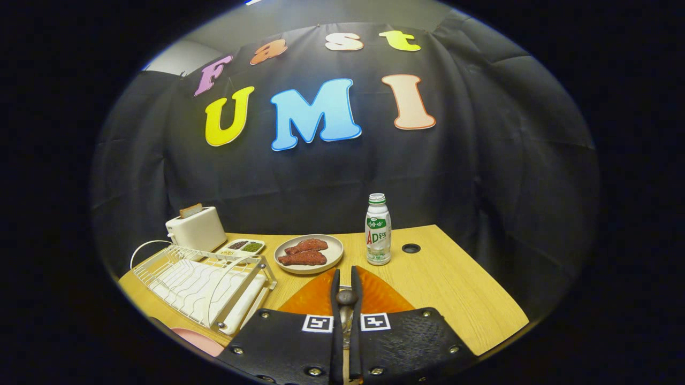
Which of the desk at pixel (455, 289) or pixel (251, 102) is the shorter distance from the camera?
The desk at pixel (455, 289).
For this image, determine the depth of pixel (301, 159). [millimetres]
~601 millimetres.
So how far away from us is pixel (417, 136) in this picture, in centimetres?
~56.1 centimetres.
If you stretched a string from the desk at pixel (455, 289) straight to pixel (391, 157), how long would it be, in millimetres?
~500 millimetres.
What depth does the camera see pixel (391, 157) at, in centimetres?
~58.3 centimetres.
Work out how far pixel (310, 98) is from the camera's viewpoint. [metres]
~0.549 metres.
